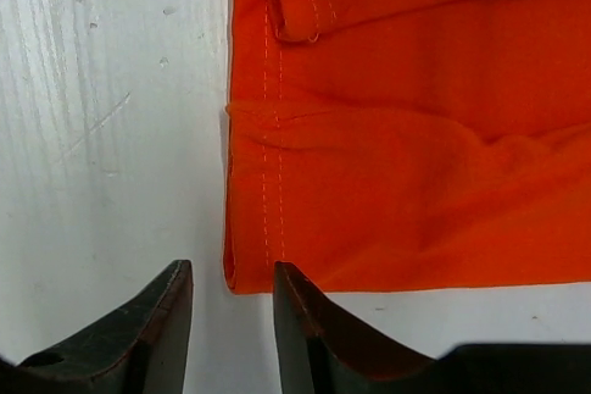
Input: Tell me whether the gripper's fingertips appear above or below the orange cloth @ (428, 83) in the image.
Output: below
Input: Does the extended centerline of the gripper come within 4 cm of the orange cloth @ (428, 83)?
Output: nope
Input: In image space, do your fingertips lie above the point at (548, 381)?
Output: yep
